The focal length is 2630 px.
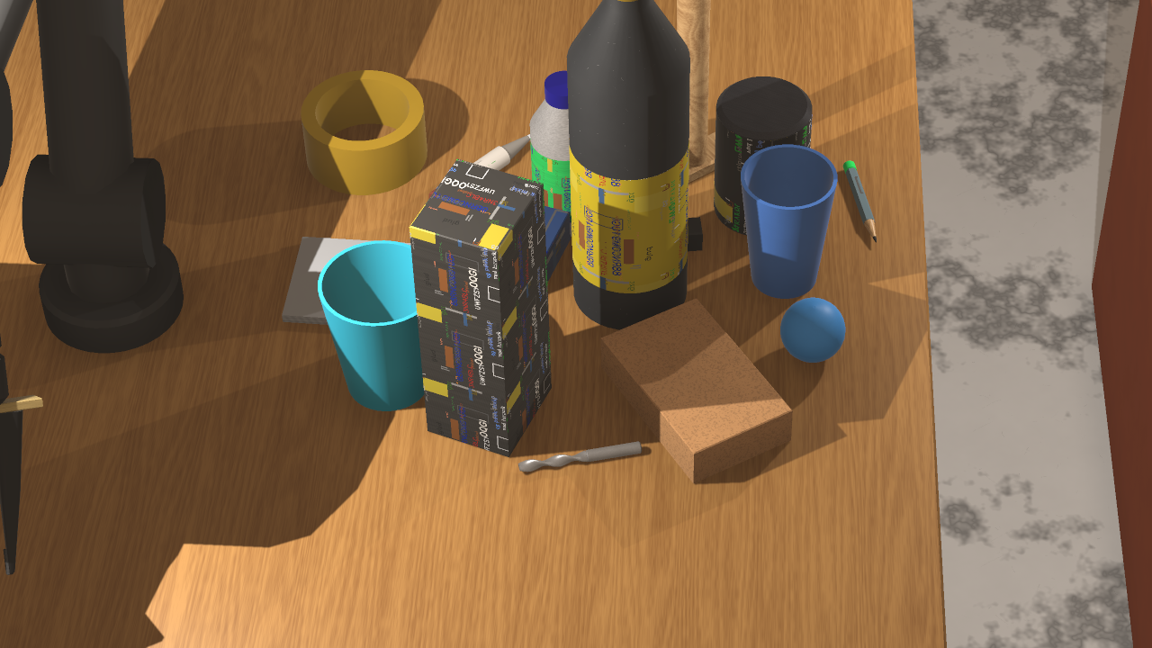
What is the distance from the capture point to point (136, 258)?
6.360 feet

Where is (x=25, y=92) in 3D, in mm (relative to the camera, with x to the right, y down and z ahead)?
(-464, -196, 2216)

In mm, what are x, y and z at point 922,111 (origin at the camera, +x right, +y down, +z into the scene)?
(413, -254, 3131)

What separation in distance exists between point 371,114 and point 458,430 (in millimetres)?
366

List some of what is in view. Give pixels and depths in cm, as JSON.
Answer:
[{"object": "box", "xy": [696, 390], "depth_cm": 191.3}, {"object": "pencil", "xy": [859, 197], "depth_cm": 209.0}]

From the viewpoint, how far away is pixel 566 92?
1994 millimetres

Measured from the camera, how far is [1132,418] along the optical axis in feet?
8.553

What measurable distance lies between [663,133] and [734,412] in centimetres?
20.8

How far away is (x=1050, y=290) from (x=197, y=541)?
133.1 cm

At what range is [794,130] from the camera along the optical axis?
2.000m

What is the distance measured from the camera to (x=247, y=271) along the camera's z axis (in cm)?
205.8

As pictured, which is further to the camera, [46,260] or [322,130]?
[322,130]

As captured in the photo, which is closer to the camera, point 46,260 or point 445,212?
point 445,212

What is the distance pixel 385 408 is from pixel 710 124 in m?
0.405

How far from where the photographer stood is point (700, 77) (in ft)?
6.724

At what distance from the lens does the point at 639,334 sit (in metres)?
1.954

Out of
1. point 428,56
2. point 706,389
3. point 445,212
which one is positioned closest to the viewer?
point 445,212

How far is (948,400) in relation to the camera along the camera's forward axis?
2802 mm
